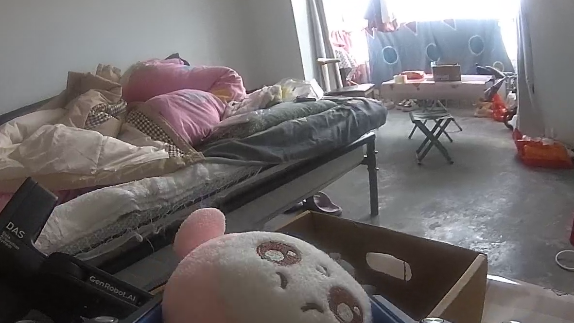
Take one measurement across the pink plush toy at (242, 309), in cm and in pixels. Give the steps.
Real span ≈ 6.8 cm
Edges: (162, 309), (371, 309)
Span in pixels = 371 - 162 = 209 px
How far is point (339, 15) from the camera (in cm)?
334.5
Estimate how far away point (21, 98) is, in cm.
200.2
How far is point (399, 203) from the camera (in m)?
1.66
